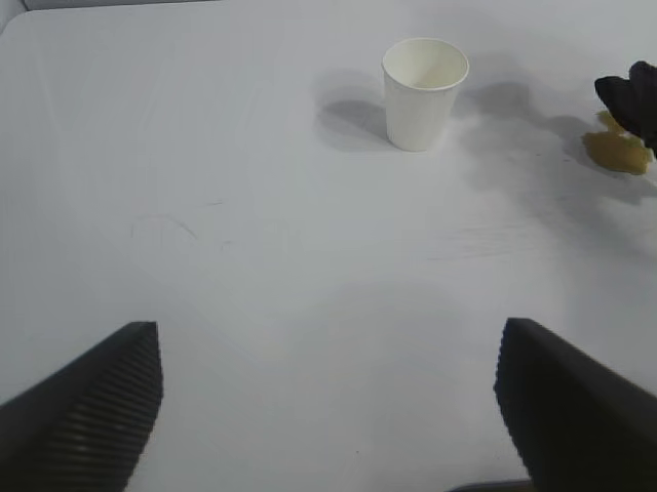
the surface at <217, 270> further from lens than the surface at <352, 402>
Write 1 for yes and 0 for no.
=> 1
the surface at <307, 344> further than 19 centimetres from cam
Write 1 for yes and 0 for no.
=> 1
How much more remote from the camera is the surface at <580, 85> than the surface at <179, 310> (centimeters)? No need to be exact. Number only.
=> 14
